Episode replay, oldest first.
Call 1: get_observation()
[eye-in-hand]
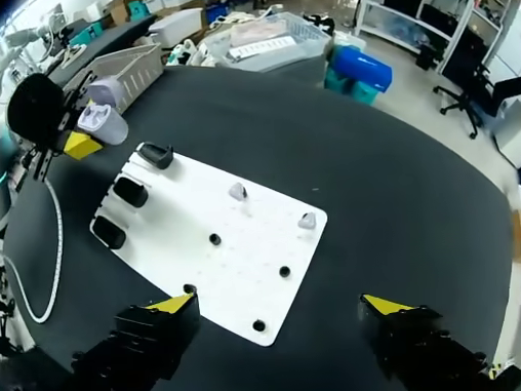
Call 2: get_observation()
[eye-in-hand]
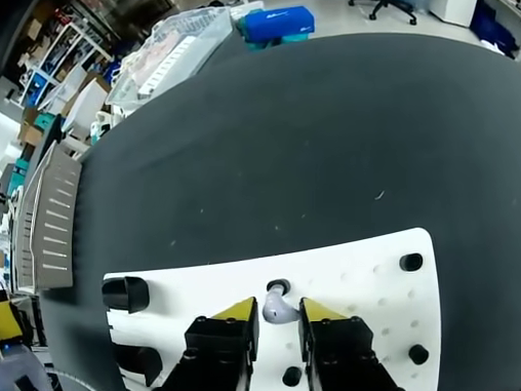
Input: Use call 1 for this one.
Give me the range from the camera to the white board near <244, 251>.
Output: Approx. 0.221m.
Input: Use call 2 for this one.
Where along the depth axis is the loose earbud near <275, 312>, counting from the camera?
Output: Approx. 0.081m.
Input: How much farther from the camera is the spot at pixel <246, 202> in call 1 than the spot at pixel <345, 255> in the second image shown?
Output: 0.128m.
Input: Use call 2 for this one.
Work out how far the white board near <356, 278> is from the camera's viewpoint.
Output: Approx. 0.111m.
